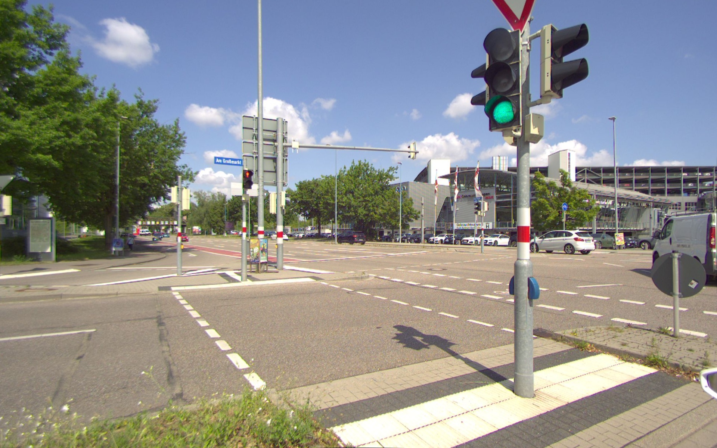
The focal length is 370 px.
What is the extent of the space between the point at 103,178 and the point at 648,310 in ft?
117

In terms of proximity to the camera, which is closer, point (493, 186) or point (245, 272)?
point (245, 272)

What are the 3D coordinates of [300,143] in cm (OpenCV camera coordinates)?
(-270, -358, 1638)

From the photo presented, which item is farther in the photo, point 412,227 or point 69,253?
point 412,227

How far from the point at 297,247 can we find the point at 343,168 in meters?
31.0

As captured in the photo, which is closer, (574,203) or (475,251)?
(475,251)

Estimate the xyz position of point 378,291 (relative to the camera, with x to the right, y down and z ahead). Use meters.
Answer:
(0.42, 1.50, 8.89)

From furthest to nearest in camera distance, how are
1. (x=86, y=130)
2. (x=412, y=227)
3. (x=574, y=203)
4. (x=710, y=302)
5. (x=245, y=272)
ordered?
(x=412, y=227) → (x=574, y=203) → (x=86, y=130) → (x=245, y=272) → (x=710, y=302)

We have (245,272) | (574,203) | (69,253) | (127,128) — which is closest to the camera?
(245,272)

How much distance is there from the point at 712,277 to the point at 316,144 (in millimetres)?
14682

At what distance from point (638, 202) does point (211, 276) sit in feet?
237

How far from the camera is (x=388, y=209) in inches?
2020

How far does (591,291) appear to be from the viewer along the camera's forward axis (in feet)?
29.0

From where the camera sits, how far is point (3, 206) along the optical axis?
14.5 meters

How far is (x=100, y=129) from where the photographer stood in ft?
69.3

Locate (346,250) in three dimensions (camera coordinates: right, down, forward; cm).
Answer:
(-106, 164, 2664)

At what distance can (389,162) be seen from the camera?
5981 centimetres

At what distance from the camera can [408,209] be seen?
51.0 metres

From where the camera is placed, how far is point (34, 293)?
7788mm

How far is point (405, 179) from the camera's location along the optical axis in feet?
253

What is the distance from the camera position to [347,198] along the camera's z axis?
54.1m

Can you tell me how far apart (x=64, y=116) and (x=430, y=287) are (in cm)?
2133

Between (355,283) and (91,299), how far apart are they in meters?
6.05
